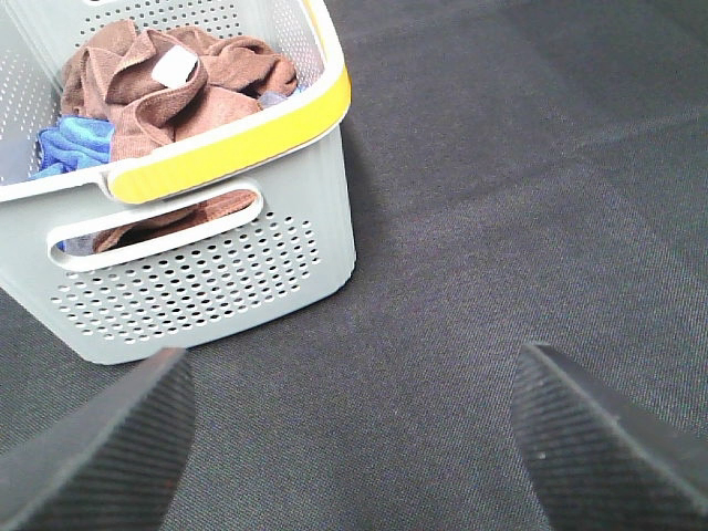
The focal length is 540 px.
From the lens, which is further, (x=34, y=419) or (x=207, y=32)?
(x=207, y=32)

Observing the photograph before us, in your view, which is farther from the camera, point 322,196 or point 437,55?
point 437,55

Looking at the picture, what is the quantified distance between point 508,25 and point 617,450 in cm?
67.9

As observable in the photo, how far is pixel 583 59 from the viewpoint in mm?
609

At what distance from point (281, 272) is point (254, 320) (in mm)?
53

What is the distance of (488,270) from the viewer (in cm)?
44.1

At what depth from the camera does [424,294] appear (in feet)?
1.42

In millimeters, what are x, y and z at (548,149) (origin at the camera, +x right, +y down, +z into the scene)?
(187, -87, 523)

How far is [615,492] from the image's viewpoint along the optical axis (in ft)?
0.27

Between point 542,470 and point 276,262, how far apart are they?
0.29 m

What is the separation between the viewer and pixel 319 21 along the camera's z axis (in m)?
0.35

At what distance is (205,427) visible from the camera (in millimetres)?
384

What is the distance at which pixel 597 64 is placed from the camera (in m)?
0.60

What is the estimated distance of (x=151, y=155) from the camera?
28.4 cm

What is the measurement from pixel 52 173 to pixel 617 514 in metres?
0.49

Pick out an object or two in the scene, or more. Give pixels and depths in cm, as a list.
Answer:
- towel (165, 94): 43.7 cm
- blue cloth (69, 147): 47.4 cm

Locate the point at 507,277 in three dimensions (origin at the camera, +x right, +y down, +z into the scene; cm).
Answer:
(12.3, 2.8, 43.5)

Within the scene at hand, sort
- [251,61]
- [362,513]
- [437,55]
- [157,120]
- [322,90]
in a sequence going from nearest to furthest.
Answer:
[322,90]
[362,513]
[157,120]
[251,61]
[437,55]
